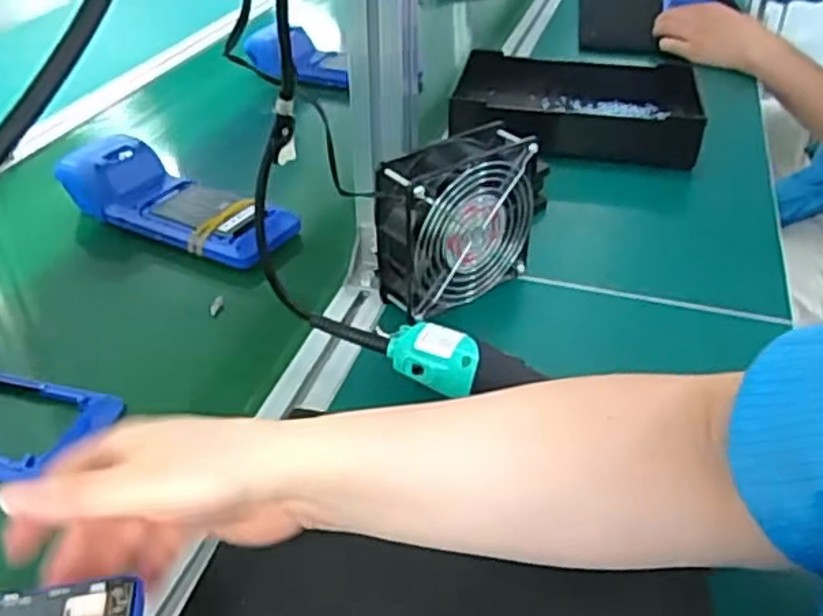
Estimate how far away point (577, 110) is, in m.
0.805
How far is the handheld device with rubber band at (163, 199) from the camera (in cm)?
67.6
